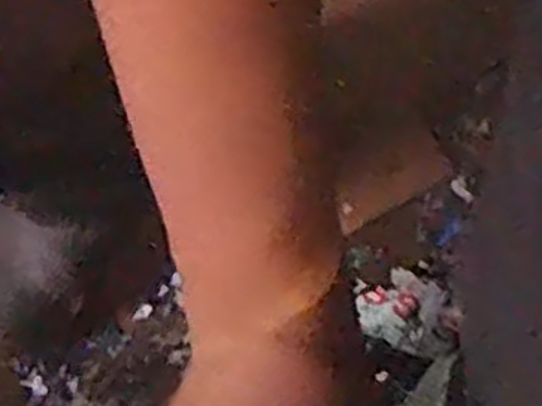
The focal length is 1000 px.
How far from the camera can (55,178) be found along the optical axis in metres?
0.633

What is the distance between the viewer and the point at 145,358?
2.379ft

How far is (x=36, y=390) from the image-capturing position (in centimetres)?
79.0

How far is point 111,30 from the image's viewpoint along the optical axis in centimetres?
32.9

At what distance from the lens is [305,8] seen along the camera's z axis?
0.332 meters
